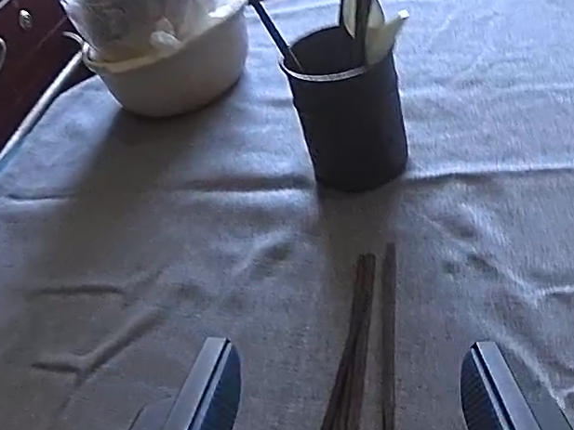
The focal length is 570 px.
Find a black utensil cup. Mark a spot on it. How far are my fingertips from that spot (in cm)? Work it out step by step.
Where the fingertips would meet: at (350, 358), depth ≈ 12.9 cm
Black utensil cup: at (347, 106), depth ≈ 37.4 cm
Forward = object depth − fingertip depth = 37.4 − 12.9 = 24.5 cm
Right of the fingertips ≈ 0.0 cm
Down from the fingertips ≈ -9.9 cm
Straight-line distance = √(forward² + right² + down²) = √(24.5² + 0.0² + (-9.9)²) = 26.4 cm
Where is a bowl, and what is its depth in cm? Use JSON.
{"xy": [182, 81], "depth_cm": 52.1}
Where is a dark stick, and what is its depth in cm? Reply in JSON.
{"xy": [347, 358], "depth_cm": 32.2}
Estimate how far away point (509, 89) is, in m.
0.485
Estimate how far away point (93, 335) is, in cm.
37.1
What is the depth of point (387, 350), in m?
0.321
